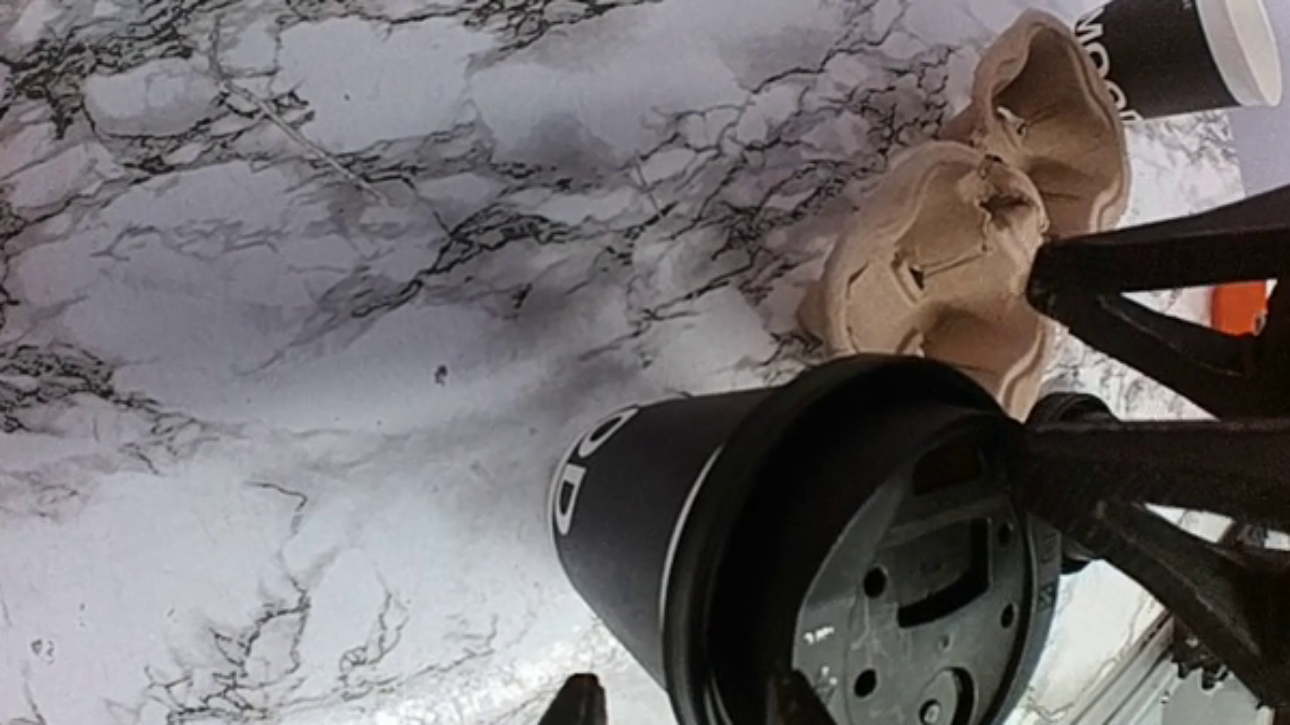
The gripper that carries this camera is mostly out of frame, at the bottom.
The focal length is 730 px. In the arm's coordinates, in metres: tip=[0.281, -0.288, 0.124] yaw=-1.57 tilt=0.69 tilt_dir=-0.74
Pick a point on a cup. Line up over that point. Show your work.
Cup: at (1185, 41)
Spot straight below the gripper: (657, 679)
Offset right in the picture ≈ 0.298 m
Offset up in the picture ≈ 0.197 m
Picture right, in the arm's axes = (cos(yaw), sin(yaw)) = (cos(-1.57), sin(-1.57)) = (0.001, -1.000)
Picture up, in the arm's axes = (-sin(yaw), cos(yaw)) = (1.000, 0.001)
Move = offset right · picture right + offset up · picture up = 0.298 · (0.001, -1.000) + 0.197 · (1.000, 0.001) = (0.197, -0.298) m
New position = tip + move = (0.281, -0.288) + (0.197, -0.298) = (0.478, -0.586) m
Length of the move = √(0.197² + (-0.298)²) = 0.357 m
Lined up before the move (within 0.02 m)? 0.357 ≥ 0.02, so no
